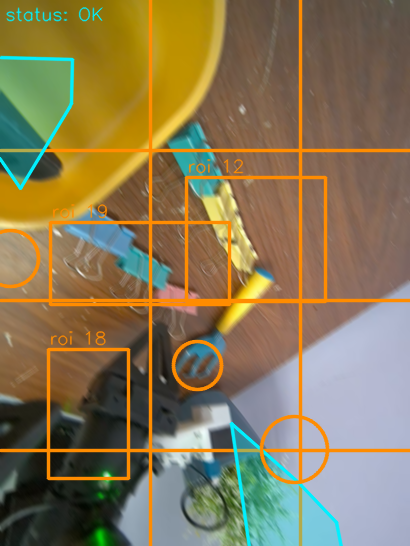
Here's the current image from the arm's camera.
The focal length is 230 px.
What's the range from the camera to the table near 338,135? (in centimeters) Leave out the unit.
24.8
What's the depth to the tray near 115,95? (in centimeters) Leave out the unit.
16.1
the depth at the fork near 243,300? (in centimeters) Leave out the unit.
29.9
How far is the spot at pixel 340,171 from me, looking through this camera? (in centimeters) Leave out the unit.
27.3
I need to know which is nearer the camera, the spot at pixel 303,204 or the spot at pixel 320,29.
spot at pixel 320,29
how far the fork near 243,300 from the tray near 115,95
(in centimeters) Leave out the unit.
23.3
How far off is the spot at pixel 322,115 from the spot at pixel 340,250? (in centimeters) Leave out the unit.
18.2
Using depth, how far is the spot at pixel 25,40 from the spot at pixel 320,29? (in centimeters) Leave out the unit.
19.7
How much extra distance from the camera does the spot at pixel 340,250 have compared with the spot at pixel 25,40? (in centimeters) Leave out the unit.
21.4
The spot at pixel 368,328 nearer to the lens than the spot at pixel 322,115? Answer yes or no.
no
